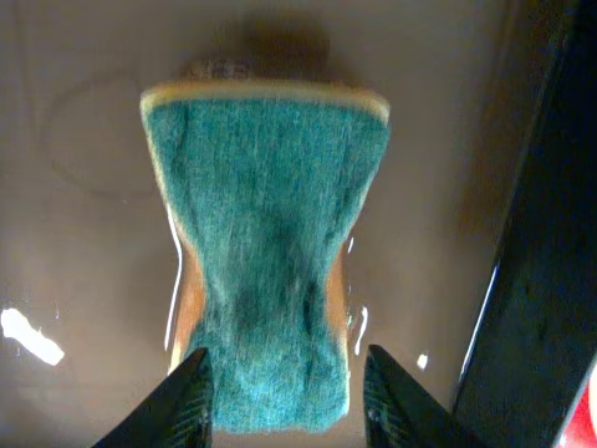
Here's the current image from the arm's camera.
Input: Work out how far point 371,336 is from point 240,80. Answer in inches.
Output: 3.6 in
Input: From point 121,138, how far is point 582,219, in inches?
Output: 4.7 in
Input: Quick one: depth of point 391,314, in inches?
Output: 5.2 in
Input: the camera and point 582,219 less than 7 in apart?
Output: yes
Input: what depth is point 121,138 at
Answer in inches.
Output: 4.2 in
